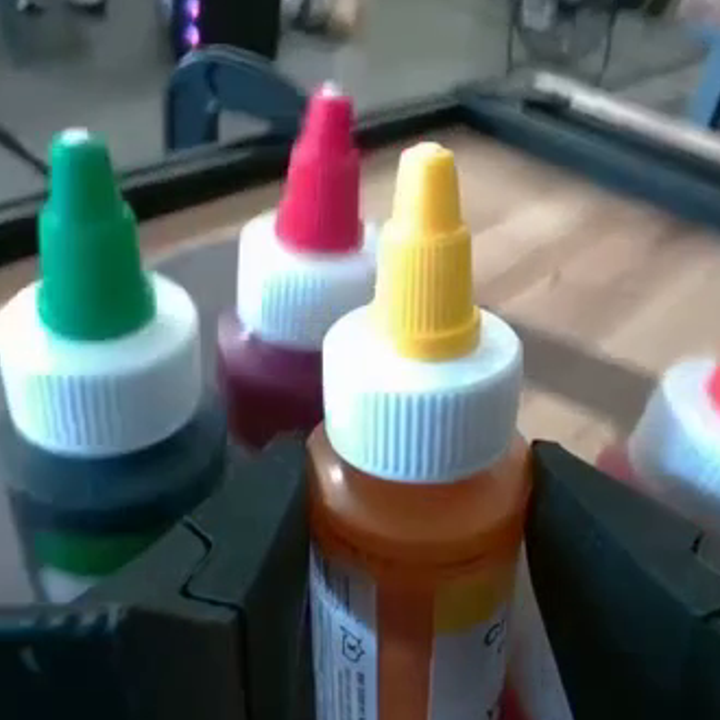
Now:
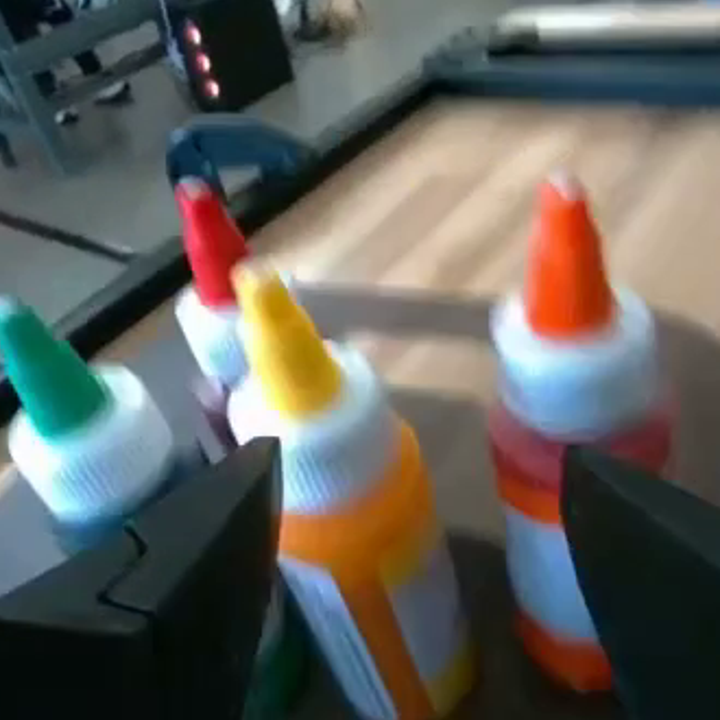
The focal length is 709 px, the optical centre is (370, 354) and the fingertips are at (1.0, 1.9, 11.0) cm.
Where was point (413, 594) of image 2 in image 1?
[460, 657]
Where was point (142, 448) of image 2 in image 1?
[175, 391]
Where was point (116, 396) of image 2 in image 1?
[160, 310]
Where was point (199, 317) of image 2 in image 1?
[265, 249]
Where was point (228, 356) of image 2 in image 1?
[280, 305]
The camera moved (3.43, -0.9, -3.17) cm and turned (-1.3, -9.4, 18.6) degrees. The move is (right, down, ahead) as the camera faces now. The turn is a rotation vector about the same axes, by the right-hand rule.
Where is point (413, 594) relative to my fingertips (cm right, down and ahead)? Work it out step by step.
Match in image 1: (460, 657)
Lens distortion: small
With the camera's turn undone = (460, 657) rotated by (1.3, 9.4, -18.6) degrees = (673, 587)
Parallax in x = 673 − 413 = 260 px
Pixels from centre = 673 − 370 = 303 px
Depth = (focal length × move right − pixels from centre × move ahead) / parallax = (709 × 3.43 − 303 × (-3.17)) / 260 = (2431.87 − (-960.51)) / 260 = 3392.38 / 260 = 13.0 cm
Right of the camera = (x − centre x) × depth / focal length = (413 − 370) × 13.0 / 709 = 0.8 cm
Down from the camera = (y − centre y) × depth / focal length = (594 − 354) × 13.0 / 709 = 4.4 cm
Offset = (right, down, depth) − fingertips = (0.8, 4.4, 13.0) − (1.0, 1.9, 11.0) = (-0.2, 2.5, 2.0) cm
Is that point where the fingertips would close? no
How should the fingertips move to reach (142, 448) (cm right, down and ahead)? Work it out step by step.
Match in image 1: (175, 391)
Lens distortion: small
With the camera's turn undone = (175, 391) rotated by (1.3, 9.4, -18.6) degrees = (313, 414)
Parallax in x = 313 − 142 = 171 px
Pixels from centre = 313 − 370 = -57 px
Depth = (focal length × move right − pixels from centre × move ahead) / parallax = (709 × 3.43 − (-57) × (-3.17)) / 171 = (2431.87 − 180.69) / 171 = 2251.18 / 171 = 13.2 cm
Right of the camera = (x − centre x) × depth / focal length = (142 − 370) × 13.2 / 709 = -4.2 cm
Down from the camera = (y − centre y) × depth / focal length = (448 − 354) × 13.2 / 709 = 1.8 cm
Offset = (right, down, depth) − fingertips = (-4.2, 1.8, 13.2) − (1.0, 1.9, 11.0) = (-5.2, -0.1, 2.2) cm
Is that point where the fingertips would close? no
